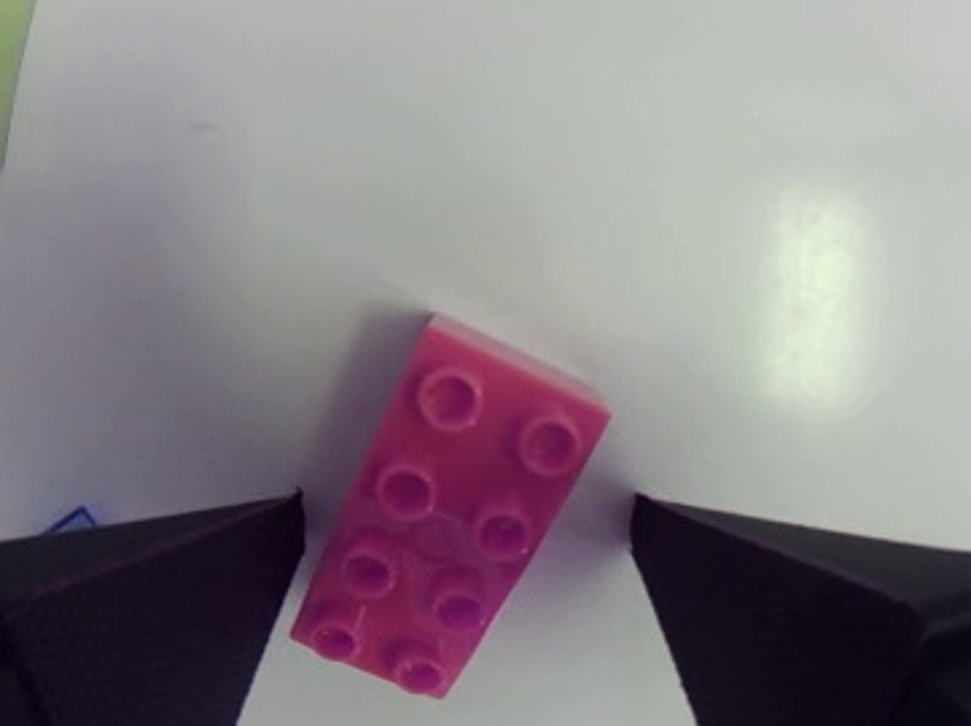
With the gripper opened to 7 cm, will the long red brick seen at (445, 506) fit between the fingers? Yep.
